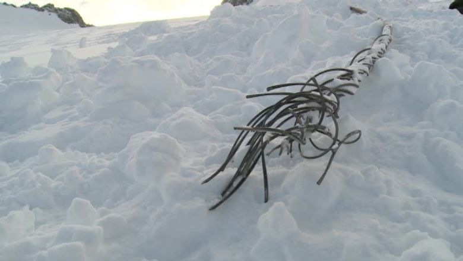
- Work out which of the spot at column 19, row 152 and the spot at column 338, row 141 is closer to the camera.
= spot at column 338, row 141
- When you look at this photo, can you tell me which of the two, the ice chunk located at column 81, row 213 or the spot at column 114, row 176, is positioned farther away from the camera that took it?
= spot at column 114, row 176
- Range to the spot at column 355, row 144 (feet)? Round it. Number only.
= 11
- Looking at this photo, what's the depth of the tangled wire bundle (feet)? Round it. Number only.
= 10
